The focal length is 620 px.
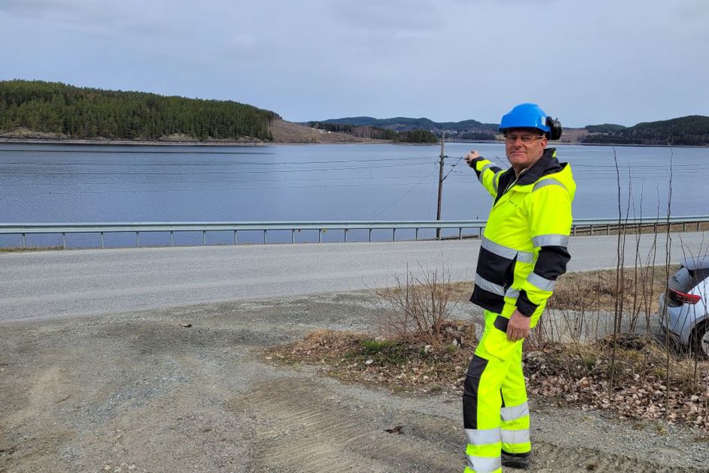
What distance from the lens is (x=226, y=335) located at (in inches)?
313

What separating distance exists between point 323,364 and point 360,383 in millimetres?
764

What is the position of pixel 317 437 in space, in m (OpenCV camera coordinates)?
(-0.27, 1.46, 4.52)

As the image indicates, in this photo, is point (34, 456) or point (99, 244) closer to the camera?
point (34, 456)

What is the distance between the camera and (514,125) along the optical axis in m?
3.62

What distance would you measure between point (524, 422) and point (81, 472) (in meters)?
2.86

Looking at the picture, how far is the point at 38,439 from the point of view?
4598 millimetres

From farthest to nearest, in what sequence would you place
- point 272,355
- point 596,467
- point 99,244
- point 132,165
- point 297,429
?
point 132,165 → point 99,244 → point 272,355 → point 297,429 → point 596,467

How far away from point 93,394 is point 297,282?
22.5 feet

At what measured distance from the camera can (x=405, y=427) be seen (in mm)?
4672

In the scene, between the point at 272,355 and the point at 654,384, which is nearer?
the point at 654,384

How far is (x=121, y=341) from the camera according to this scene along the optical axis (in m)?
7.63

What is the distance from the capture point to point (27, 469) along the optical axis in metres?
4.09

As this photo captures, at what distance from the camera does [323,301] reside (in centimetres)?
1045

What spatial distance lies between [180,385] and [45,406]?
114 centimetres

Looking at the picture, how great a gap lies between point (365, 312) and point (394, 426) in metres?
4.96

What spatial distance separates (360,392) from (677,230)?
25.1 meters

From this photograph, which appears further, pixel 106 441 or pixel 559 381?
pixel 559 381

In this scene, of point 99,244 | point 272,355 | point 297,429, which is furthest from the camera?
point 99,244

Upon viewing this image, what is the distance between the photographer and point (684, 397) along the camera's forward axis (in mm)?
5062

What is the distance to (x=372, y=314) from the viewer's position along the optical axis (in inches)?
373

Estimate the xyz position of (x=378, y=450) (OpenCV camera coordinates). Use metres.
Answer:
(0.17, 1.47, 4.28)

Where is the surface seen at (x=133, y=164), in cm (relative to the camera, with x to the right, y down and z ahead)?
(-2504, -818, 7062)
